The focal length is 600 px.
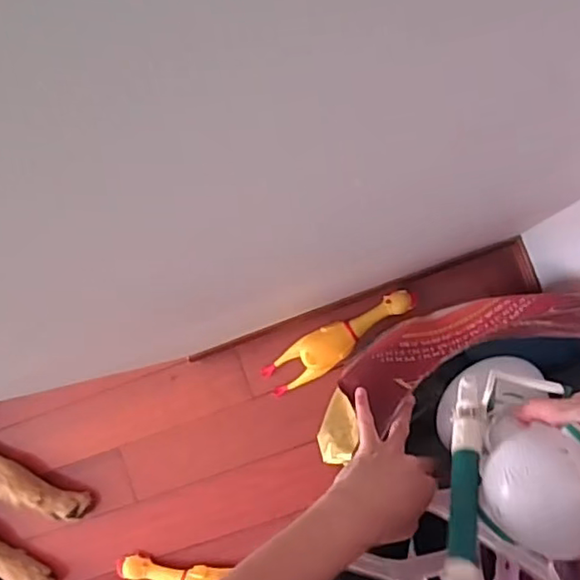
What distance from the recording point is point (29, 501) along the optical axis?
1248 mm

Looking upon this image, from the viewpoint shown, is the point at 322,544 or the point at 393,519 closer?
the point at 322,544

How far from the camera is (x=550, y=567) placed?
50.1 centimetres

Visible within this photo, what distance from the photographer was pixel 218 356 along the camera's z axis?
1.245 meters

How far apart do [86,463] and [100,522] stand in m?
0.142

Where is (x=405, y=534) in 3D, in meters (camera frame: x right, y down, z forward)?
(0.095, 0.201, 0.487)

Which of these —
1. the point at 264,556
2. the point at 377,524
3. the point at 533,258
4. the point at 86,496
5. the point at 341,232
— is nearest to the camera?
the point at 264,556

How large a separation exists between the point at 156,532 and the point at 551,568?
0.947m

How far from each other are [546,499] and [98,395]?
108.1cm

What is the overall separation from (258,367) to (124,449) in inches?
13.57

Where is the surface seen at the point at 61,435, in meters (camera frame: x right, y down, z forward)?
(-0.511, 0.328, 1.355)

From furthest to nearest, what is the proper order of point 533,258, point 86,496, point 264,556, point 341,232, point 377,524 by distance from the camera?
point 86,496, point 533,258, point 341,232, point 377,524, point 264,556

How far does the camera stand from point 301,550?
0.414m

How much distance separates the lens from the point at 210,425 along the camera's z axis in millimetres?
1288

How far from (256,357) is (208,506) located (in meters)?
0.354

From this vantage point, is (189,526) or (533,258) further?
(189,526)

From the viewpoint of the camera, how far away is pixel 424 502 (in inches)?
19.59

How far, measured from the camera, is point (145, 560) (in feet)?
4.030

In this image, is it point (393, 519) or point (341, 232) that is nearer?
point (393, 519)

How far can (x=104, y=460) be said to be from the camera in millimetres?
1292

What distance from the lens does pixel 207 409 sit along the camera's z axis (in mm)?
1275

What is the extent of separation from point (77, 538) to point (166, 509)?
210 mm

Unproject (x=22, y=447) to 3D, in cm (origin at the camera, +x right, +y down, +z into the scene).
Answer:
(-60.2, 35.6, 136.5)
